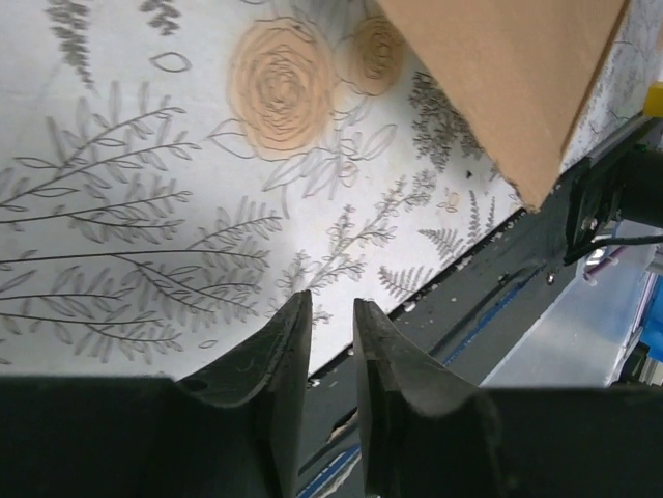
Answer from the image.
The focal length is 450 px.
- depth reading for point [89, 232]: 110 millimeters
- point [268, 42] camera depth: 126 millimeters
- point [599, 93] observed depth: 313 millimeters
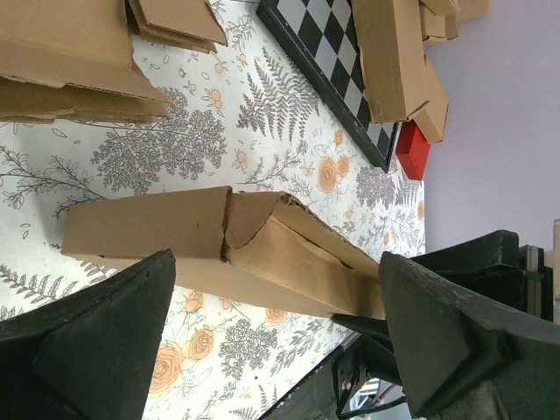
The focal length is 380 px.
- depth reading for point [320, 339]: 478 millimeters
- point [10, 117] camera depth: 174 millimeters
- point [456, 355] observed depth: 83 millimeters
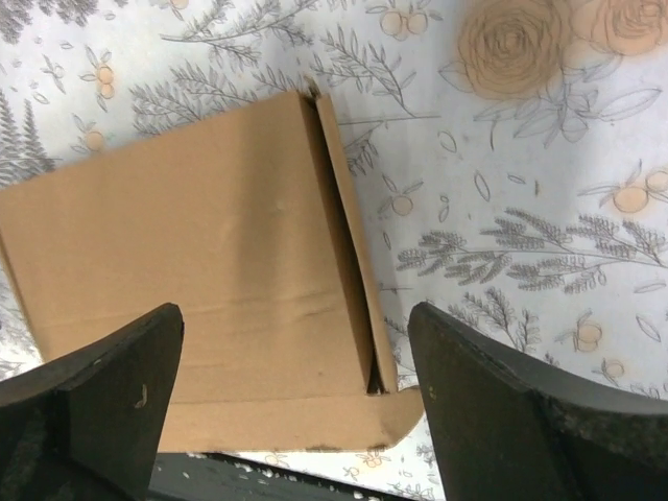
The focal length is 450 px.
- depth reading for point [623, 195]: 189 millimeters
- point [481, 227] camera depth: 205 millimeters
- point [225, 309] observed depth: 207 millimeters
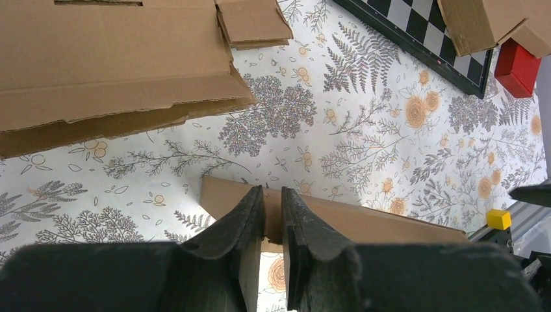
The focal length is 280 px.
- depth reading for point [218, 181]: 255 millimeters
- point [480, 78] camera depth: 440 millimeters
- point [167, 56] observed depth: 229 millimeters
